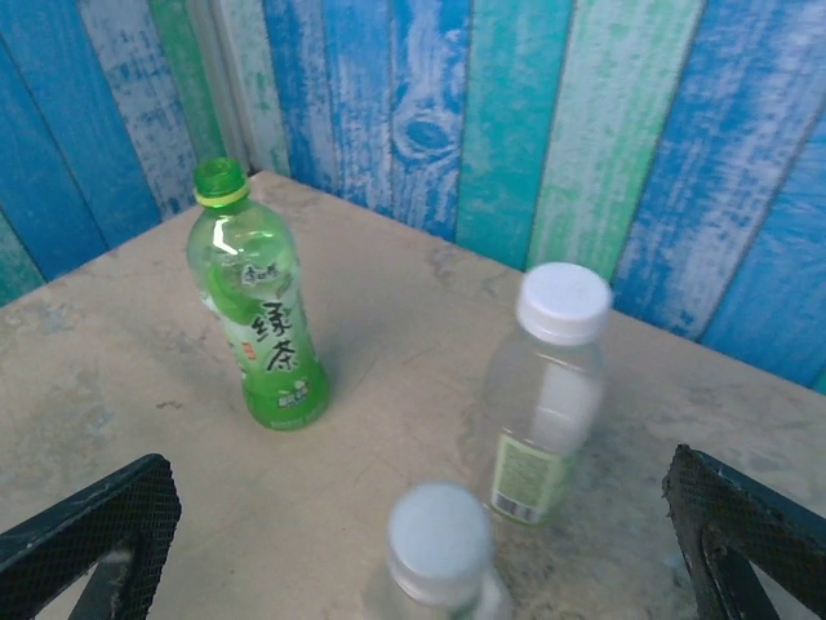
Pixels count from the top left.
Of the white cap at column 563, row 304 or the green bottle at column 241, row 257, which one would someone be wrong to call the one on the right in this photo?
The green bottle
If I drag the white bottle at column 546, row 371 straight toward the green bottle at column 241, row 257, which way does it move in the image, left or right?
Left
